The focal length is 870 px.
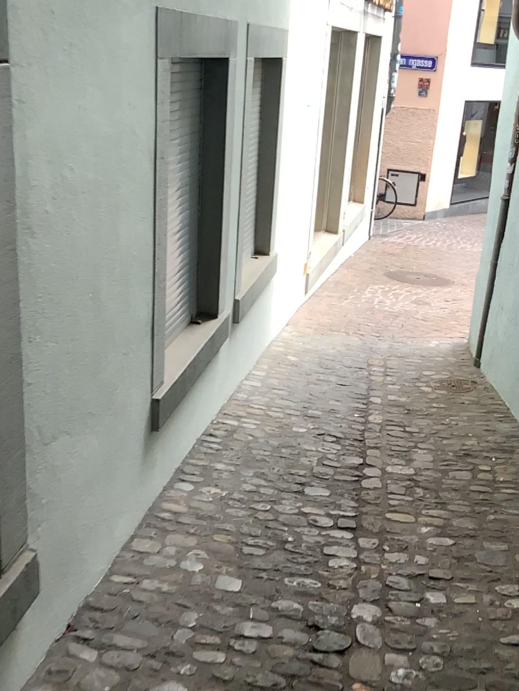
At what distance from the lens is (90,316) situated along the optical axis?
2538 mm

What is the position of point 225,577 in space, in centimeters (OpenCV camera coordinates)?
(-12, 79, 293)

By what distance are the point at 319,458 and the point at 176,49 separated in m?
1.86

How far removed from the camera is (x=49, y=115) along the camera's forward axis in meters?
2.09

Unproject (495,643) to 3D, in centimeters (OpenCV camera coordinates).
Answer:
(73, 93, 264)

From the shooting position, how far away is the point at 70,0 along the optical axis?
213 centimetres

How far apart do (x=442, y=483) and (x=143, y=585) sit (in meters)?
1.55

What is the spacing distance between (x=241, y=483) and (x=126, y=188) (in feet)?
4.75

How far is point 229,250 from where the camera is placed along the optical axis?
4.44m

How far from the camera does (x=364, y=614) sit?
278cm

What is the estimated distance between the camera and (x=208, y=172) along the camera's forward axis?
13.4 ft

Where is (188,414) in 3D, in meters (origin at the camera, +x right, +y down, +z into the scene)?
(-0.32, 0.31, 3.91)

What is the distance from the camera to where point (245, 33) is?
4257mm

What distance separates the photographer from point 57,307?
2.30 metres

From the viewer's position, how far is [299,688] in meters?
2.41
